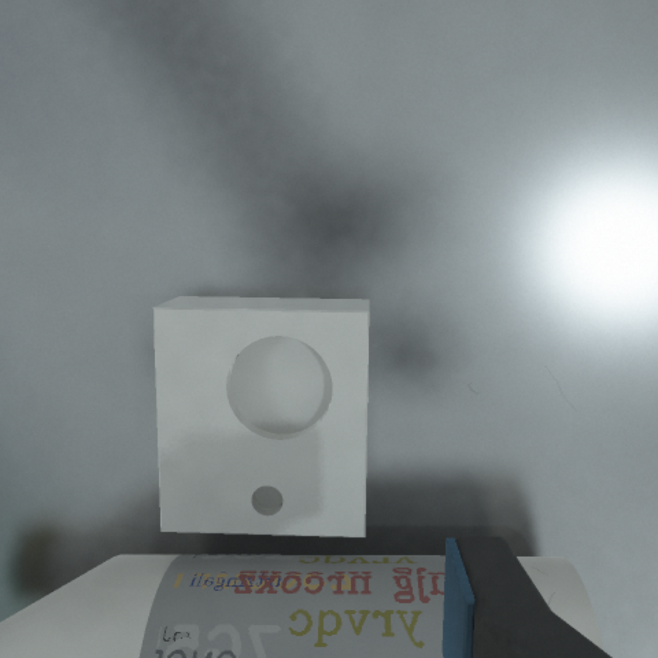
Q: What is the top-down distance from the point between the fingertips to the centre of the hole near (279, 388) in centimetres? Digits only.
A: 2.2
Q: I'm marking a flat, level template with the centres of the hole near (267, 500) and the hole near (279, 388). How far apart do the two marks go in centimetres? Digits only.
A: 3.2
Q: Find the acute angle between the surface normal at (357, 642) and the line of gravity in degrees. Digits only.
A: 52
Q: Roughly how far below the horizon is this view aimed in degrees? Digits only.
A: 80
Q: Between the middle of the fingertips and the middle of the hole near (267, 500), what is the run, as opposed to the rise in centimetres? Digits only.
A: 1.5
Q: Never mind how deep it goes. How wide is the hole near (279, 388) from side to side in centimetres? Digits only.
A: 2.9
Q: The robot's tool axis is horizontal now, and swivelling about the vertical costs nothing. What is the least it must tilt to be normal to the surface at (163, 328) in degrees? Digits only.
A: 90
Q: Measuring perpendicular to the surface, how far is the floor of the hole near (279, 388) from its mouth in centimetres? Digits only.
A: 0.5
